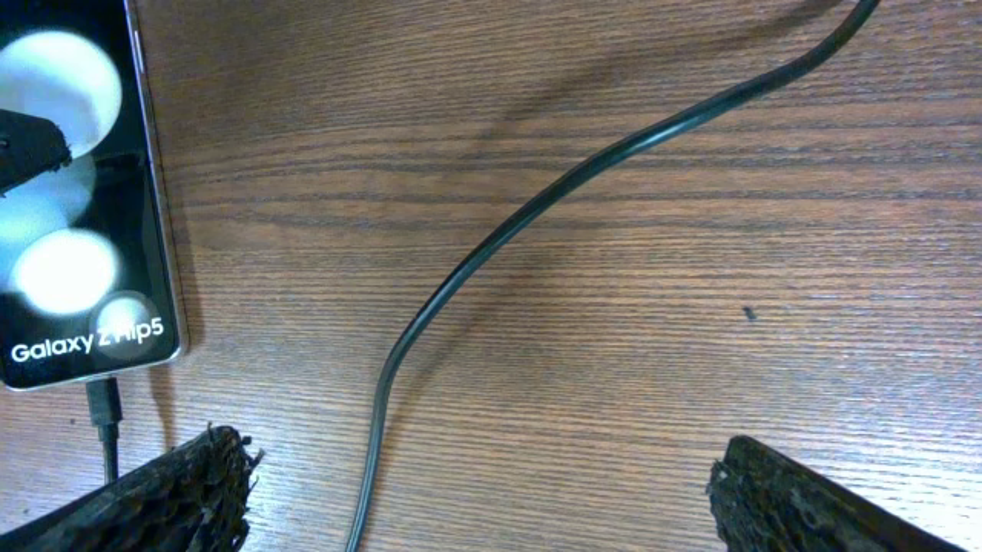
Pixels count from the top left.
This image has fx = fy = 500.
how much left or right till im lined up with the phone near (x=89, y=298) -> 165 mm left
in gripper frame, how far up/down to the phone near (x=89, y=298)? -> 23 mm down
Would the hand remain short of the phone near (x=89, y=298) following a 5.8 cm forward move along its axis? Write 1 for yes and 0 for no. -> 1
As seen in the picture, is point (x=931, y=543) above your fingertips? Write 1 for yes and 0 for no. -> 0
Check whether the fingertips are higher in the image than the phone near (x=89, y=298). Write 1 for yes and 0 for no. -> 0
